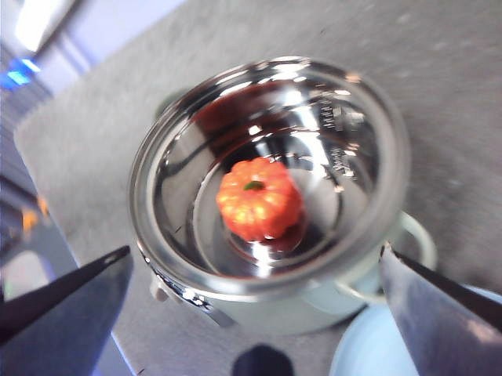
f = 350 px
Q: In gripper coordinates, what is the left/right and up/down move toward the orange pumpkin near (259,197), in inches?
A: right by 0.1, down by 1.9
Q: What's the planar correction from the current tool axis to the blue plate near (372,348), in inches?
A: right by 4.0, down by 6.9
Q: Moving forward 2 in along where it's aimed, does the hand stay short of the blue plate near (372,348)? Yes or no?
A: Yes.
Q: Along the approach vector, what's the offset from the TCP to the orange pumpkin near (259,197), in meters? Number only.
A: 0.169
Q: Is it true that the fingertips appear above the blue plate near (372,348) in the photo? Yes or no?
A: Yes.
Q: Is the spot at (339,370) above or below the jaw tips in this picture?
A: Below.
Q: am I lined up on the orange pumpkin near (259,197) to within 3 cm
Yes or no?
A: No.
